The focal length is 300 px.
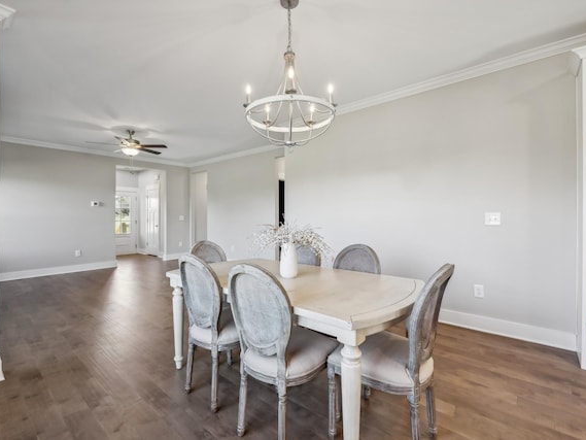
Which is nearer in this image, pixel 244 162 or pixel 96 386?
pixel 96 386

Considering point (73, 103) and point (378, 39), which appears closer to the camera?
point (378, 39)

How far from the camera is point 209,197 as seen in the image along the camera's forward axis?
7313 millimetres

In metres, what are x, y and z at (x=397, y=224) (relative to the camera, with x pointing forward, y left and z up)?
(3.51, -1.21, -0.05)

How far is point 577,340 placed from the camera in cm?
248

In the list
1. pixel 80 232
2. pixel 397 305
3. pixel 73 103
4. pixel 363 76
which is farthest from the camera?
pixel 80 232

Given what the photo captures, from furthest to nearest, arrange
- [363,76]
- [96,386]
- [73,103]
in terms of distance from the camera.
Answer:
1. [73,103]
2. [363,76]
3. [96,386]

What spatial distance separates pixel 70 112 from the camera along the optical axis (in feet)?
13.4

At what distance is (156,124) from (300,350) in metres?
4.40

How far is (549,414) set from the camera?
178cm

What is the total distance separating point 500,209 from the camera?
2.88 metres

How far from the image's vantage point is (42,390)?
6.52 feet

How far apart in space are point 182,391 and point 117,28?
2.75 meters

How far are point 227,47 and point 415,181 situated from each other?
2.37 meters

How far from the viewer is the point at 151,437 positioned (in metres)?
1.56

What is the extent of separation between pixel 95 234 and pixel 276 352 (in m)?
6.40

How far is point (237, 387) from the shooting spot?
207cm

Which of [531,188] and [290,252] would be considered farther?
[531,188]

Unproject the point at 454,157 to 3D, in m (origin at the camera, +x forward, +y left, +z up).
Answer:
(3.13, -1.67, 0.65)

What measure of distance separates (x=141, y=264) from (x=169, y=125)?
384cm

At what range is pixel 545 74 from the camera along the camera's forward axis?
106 inches

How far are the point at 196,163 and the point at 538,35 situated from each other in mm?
7076

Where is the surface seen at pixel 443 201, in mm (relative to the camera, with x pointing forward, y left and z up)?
(3205, -1596, 197)
